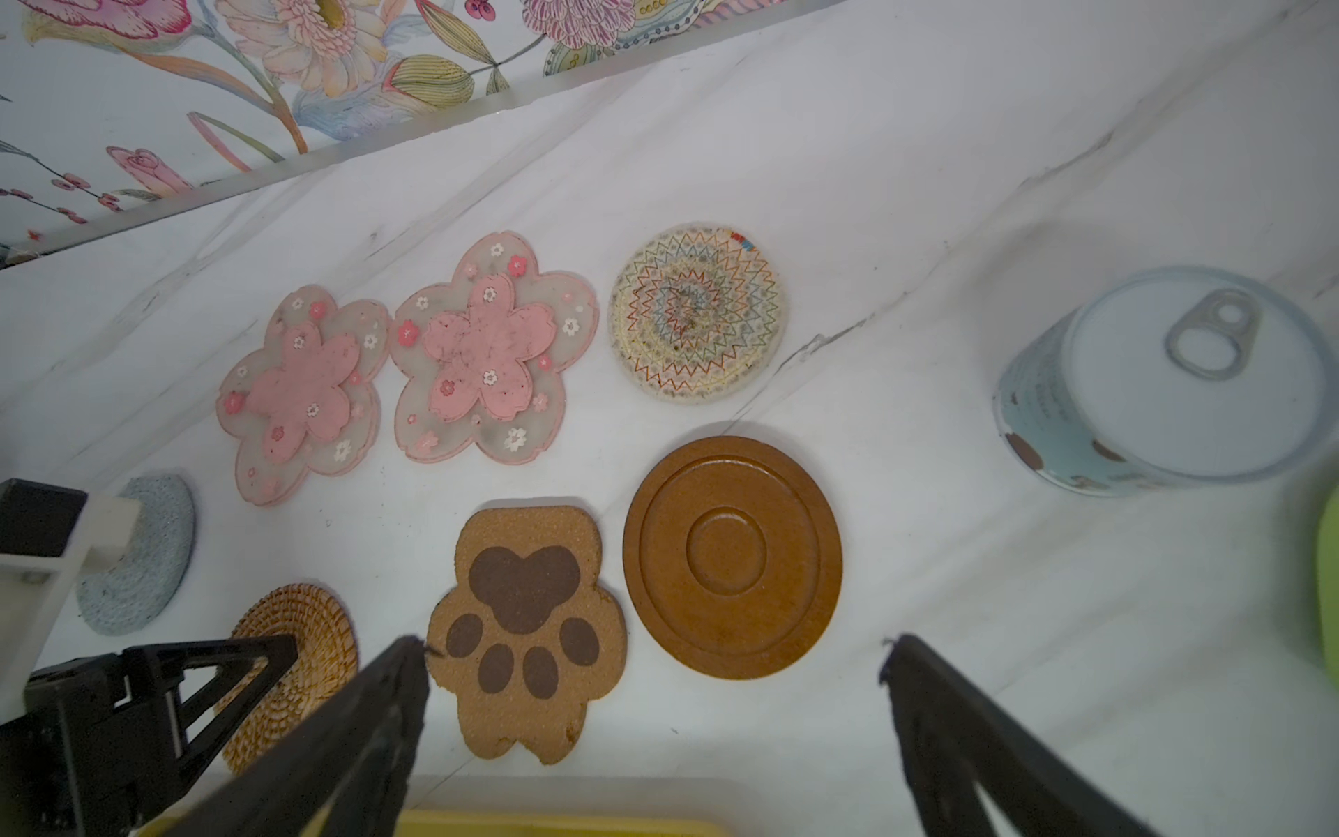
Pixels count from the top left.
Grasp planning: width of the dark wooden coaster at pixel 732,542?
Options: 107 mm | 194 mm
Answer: 107 mm
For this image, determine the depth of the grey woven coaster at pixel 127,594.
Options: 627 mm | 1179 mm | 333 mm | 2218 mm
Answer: 333 mm
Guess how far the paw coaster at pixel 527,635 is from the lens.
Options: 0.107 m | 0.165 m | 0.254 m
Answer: 0.254 m
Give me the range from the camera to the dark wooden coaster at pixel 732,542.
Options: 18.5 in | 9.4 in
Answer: 9.4 in
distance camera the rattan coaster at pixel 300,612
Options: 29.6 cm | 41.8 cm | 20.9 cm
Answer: 29.6 cm
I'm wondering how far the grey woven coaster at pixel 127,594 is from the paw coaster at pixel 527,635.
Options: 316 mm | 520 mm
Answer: 316 mm
